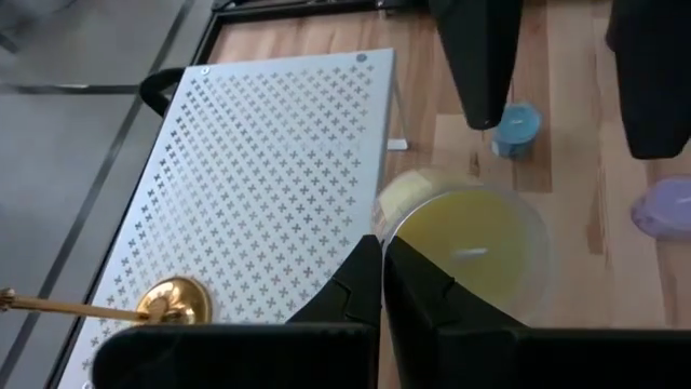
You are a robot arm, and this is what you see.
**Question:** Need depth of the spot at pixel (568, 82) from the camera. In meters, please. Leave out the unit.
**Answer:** 0.427

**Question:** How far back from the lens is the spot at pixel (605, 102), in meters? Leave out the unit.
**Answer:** 0.404

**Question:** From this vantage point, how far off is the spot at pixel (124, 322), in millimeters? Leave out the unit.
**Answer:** 270

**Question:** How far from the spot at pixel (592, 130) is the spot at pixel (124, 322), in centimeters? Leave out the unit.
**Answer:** 50.1

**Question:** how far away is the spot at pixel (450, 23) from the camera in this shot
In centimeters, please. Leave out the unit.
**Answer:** 9.6

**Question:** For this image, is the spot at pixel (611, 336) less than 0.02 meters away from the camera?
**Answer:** no

